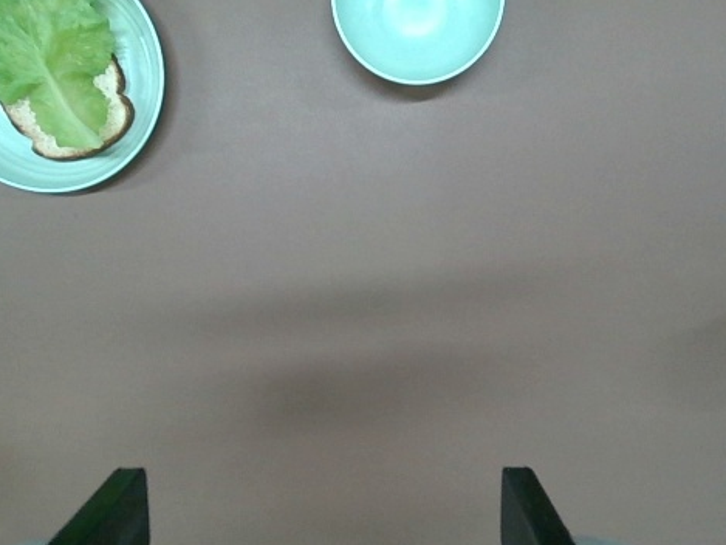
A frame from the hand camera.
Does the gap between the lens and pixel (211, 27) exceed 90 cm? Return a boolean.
False
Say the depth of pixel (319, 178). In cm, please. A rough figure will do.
Roughly 53 cm.
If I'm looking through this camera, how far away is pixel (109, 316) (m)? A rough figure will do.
0.55 m from the camera.
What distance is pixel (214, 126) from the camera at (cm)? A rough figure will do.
Estimated at 52 cm.
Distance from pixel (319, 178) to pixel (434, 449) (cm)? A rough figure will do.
It's about 28 cm.
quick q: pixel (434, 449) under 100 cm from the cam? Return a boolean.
True
